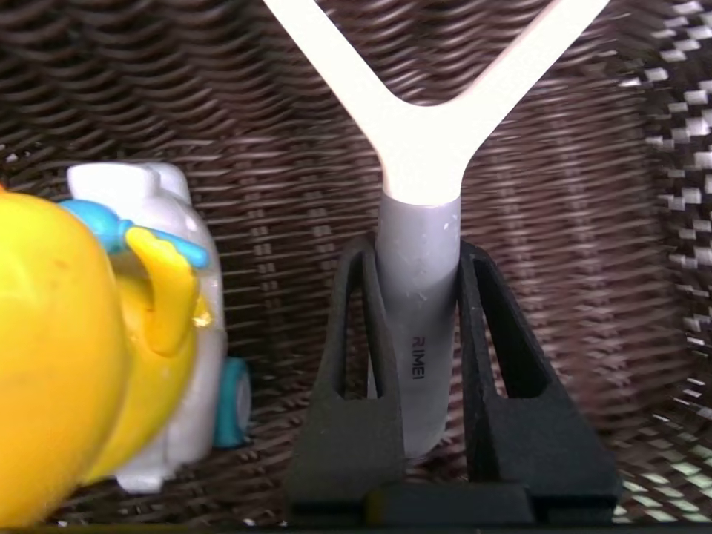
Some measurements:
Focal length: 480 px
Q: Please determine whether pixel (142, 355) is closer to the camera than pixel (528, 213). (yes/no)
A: Yes.
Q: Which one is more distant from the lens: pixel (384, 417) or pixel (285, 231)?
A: pixel (285, 231)
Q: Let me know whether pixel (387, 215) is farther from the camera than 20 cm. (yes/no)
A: No.
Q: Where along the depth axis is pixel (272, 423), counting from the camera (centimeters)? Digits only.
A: 16.5
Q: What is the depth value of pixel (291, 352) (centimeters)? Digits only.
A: 16.6
